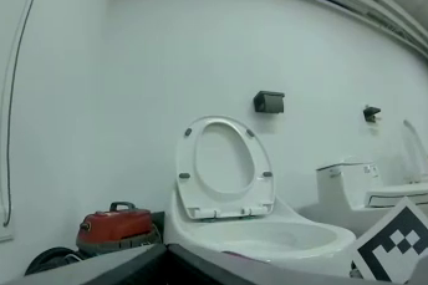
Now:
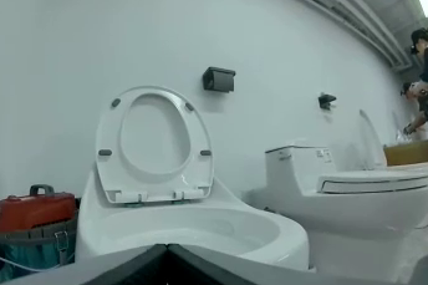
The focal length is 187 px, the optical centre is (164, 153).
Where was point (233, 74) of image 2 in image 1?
[282, 95]
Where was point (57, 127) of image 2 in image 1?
[126, 150]
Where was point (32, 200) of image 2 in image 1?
[118, 216]
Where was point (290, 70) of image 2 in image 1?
[334, 85]
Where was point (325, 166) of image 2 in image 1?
[372, 181]
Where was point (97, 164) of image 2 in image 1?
[178, 186]
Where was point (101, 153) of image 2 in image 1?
[181, 176]
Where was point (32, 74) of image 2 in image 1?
[101, 102]
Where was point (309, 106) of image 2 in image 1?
[355, 120]
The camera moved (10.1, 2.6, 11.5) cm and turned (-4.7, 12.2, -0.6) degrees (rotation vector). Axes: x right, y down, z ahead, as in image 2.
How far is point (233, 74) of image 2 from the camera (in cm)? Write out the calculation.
Same point in image 1: (282, 95)
Lens distortion: too large to triangulate
Depth by eye ≈ 101.8 cm
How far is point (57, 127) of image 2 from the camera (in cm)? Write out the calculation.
Same point in image 1: (126, 150)
Lens distortion: too large to triangulate
Depth by eye ≈ 85.2 cm
